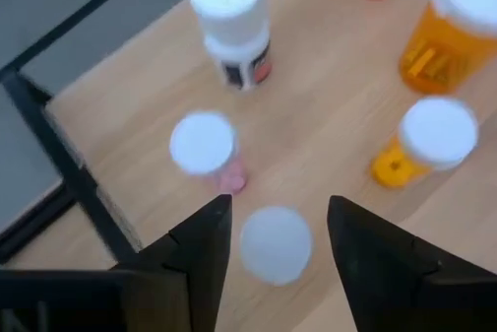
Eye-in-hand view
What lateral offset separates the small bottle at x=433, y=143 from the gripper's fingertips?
Right by 5.8 cm.

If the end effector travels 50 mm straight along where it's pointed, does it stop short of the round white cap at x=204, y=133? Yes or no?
No.

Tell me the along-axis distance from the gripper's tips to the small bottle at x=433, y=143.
1.7 cm.

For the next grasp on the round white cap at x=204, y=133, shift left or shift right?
Left.

